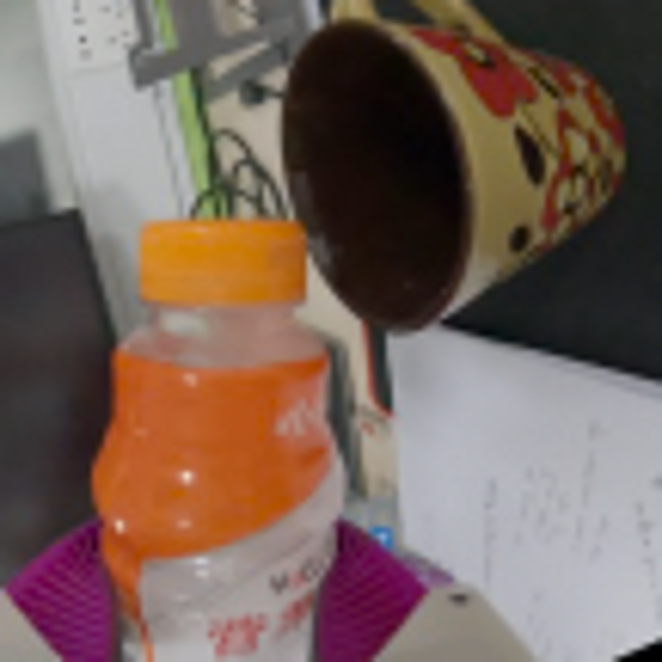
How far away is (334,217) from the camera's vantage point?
176 mm

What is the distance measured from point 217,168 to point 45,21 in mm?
234

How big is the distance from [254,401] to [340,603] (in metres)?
0.049

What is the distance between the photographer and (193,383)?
90 mm

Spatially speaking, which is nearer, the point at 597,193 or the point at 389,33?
the point at 389,33

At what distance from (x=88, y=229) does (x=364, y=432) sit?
1.043ft

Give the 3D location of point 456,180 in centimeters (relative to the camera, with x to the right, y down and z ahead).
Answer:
(4.9, -5.5, 19.2)

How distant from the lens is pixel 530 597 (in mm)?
276

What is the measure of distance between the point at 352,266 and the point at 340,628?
0.369 ft

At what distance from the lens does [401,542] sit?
1.300ft

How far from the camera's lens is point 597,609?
0.745 feet

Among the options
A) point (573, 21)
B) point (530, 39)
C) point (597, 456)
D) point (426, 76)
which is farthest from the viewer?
point (597, 456)

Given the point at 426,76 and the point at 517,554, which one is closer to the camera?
the point at 426,76

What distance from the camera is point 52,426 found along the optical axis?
40.8 centimetres

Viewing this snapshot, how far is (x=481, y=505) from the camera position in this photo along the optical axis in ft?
0.987

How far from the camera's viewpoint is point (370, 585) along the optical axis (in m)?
0.107

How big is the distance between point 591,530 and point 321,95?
9.01 inches

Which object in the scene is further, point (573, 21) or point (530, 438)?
point (530, 438)

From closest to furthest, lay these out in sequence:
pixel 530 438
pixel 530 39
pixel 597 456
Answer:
1. pixel 530 39
2. pixel 597 456
3. pixel 530 438

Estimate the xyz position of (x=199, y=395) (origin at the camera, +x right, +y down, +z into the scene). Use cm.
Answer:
(-2.2, 1.1, 9.0)

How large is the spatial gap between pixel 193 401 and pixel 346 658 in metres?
0.056

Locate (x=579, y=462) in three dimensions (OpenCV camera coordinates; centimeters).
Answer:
(12.1, 6.2, 22.9)

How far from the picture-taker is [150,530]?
90mm
